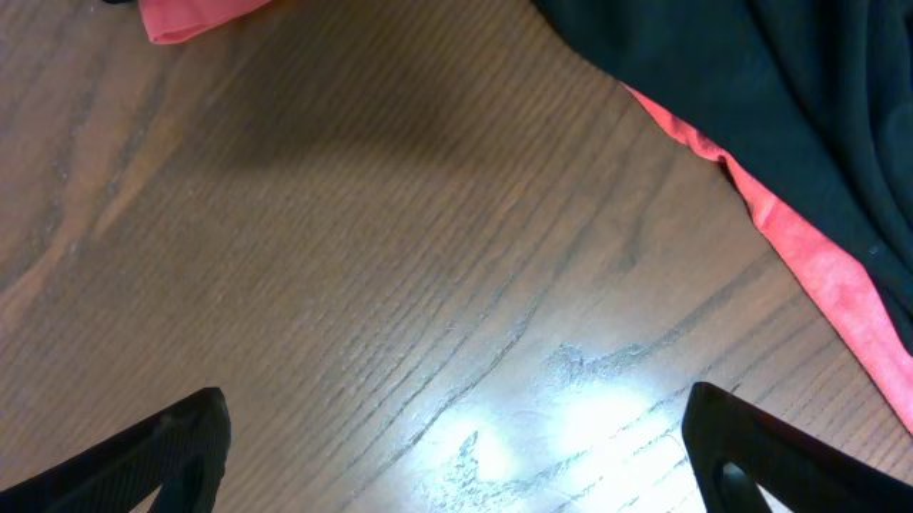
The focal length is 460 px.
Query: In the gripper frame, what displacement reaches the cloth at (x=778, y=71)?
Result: 12.8 cm to the right / 6.2 cm up / 12.3 cm forward
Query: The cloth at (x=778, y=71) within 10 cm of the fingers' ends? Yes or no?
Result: no
